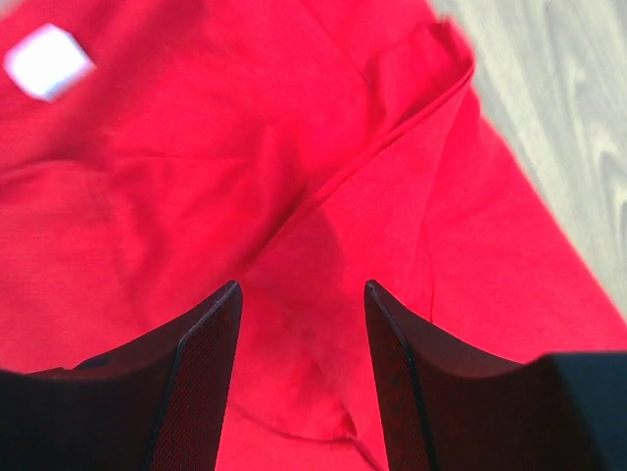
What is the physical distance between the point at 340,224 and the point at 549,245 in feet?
0.422

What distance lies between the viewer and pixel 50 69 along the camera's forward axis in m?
0.154

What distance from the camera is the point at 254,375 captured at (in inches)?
7.60

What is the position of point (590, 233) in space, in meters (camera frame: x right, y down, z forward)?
(0.165, -0.003, 0.230)

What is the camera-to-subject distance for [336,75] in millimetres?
174

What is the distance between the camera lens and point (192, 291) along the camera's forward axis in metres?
0.187

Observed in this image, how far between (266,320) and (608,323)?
0.711ft

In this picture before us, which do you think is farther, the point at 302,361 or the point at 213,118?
the point at 302,361

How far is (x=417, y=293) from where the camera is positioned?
0.207 metres

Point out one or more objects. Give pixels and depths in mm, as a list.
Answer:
- fold ridge (303, 294): 185 mm

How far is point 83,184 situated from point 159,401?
127mm

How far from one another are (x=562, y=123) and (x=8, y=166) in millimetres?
274

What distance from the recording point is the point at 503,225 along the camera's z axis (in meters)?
0.209

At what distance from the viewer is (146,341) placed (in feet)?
0.293

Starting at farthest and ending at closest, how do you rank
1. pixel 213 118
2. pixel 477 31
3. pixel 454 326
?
pixel 454 326, pixel 477 31, pixel 213 118

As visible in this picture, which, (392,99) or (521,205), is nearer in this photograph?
(392,99)

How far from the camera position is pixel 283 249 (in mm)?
178

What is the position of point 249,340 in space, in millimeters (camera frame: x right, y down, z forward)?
(-33, 51, 191)
